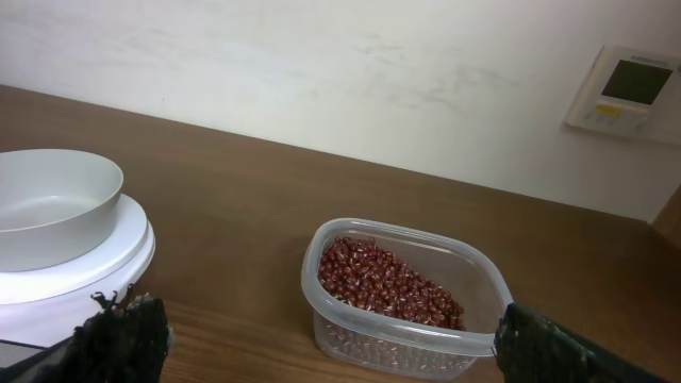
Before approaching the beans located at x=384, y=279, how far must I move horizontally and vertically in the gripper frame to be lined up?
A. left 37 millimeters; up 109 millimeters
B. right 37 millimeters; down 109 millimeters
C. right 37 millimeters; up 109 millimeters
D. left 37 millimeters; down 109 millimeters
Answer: B
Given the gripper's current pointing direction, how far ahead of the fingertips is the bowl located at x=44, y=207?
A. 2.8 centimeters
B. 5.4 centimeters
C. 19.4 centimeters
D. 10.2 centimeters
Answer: C
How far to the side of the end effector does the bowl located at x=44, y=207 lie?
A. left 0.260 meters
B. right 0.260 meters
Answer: A
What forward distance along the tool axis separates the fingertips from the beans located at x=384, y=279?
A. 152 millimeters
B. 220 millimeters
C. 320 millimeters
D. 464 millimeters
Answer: A
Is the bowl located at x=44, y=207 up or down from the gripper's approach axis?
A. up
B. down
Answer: B
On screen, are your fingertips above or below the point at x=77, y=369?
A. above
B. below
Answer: A
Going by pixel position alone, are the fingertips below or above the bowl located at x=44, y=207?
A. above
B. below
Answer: B
